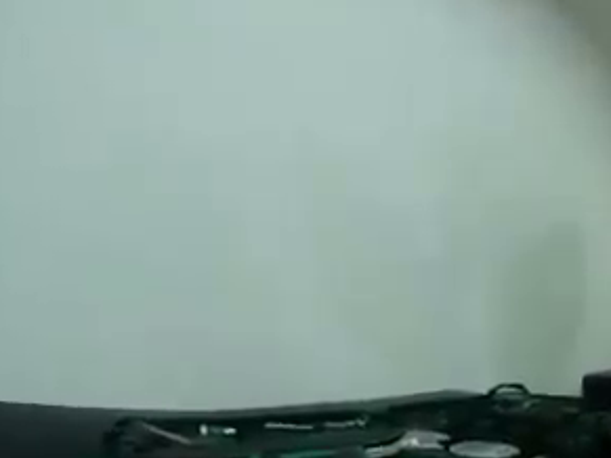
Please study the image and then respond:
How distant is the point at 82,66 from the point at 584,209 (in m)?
1.515

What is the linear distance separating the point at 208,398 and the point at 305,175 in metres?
0.413

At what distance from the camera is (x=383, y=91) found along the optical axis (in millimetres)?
932

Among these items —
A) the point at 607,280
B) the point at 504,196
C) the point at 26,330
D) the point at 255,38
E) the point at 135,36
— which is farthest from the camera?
the point at 607,280

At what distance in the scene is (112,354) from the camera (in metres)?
0.576

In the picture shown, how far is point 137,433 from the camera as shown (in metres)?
0.294

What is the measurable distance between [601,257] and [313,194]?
3.990 feet

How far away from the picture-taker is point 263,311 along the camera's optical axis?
27.83 inches

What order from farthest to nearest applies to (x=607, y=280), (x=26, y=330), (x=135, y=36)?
(x=607, y=280) → (x=135, y=36) → (x=26, y=330)

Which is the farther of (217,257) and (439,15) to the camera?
(439,15)

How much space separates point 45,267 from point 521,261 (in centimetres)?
108.9

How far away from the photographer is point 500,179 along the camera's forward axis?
108.8 cm

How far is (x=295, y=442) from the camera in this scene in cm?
31.4

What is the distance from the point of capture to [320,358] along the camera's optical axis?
744 millimetres

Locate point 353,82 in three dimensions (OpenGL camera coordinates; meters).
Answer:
(0.098, 0.307, -0.893)

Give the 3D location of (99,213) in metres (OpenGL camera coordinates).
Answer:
(-0.301, 0.031, -0.604)

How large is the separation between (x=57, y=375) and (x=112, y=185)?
11.21 inches

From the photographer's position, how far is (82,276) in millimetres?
575

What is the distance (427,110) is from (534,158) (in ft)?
1.478

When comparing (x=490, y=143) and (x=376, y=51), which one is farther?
(x=490, y=143)

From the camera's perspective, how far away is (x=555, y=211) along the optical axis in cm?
121.8

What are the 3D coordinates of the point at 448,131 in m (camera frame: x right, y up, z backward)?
(0.338, 0.242, -1.016)

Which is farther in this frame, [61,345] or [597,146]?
[597,146]
